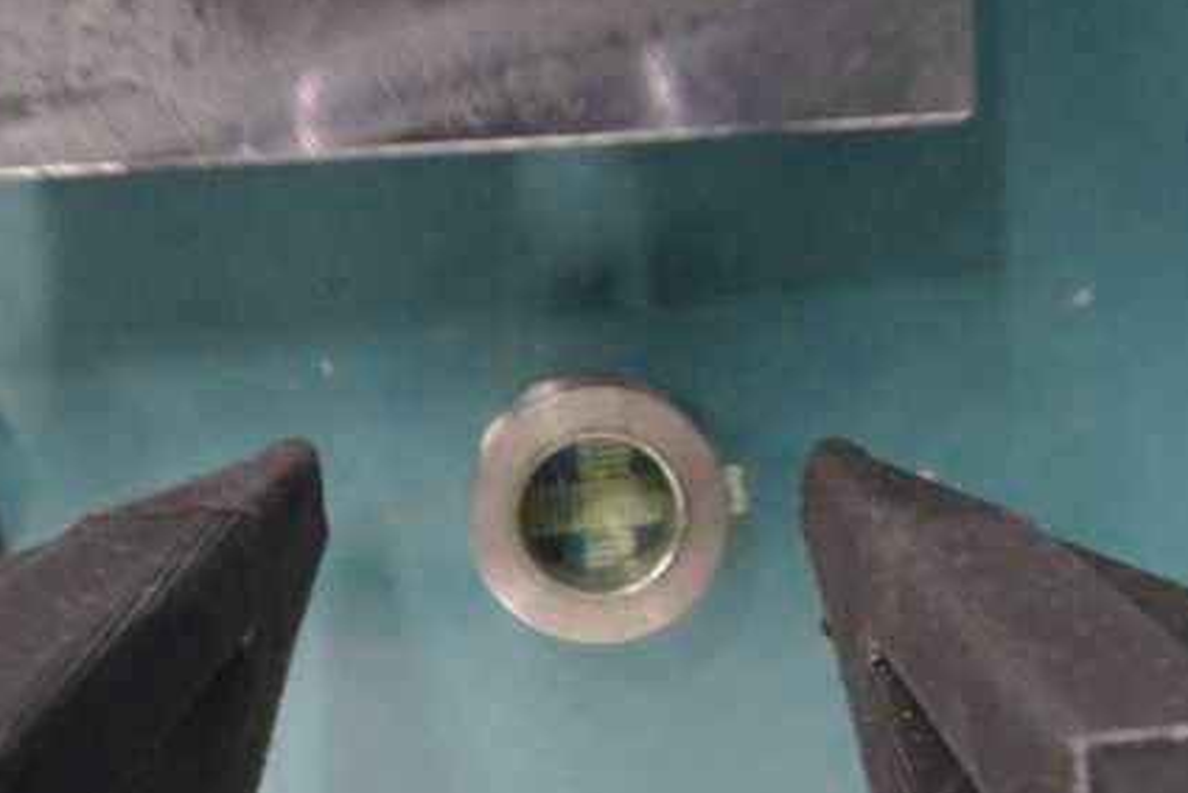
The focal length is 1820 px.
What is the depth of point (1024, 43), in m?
0.177
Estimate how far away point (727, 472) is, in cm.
18.3
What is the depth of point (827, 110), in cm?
15.2
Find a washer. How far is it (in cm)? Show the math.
Pixel: (561, 421)
Edge pixels: (601, 379), (601, 643)
Apparent span = 643 - 379 = 264 px
Physical span: about 2.6 cm
Depth = focal length * physical span / apparent span = 1820 * 2.6 / 264 = 17.9 cm
